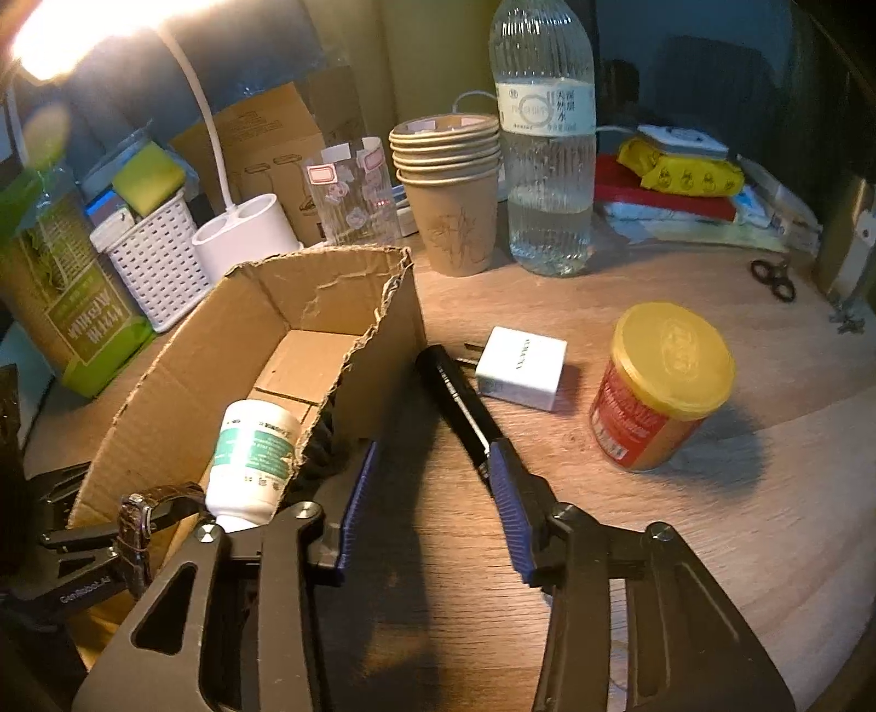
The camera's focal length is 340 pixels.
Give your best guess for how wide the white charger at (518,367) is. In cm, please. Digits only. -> 4.1
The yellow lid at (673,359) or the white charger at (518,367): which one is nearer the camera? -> yellow lid
